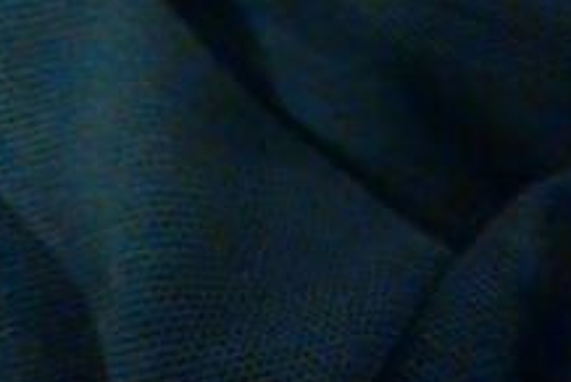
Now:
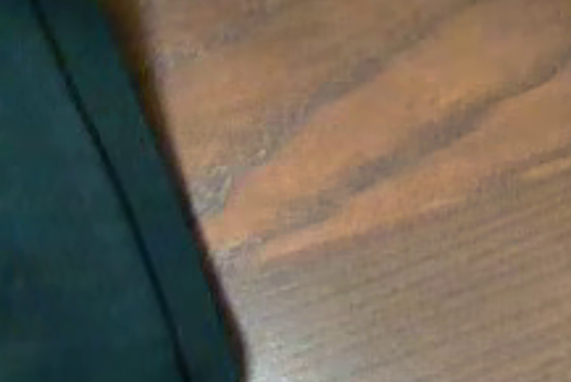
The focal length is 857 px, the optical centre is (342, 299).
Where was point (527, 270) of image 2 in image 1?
out of view
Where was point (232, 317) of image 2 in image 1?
out of view
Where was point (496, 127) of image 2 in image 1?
out of view
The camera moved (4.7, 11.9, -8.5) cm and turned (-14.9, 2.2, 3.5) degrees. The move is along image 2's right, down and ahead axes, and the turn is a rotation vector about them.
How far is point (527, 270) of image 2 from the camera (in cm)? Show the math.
In image 1: out of view, so can't triangulate
Estimated depth ≈ 22.9 cm
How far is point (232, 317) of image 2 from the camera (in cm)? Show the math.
In image 1: out of view, so can't triangulate
Estimated depth ≈ 22.9 cm
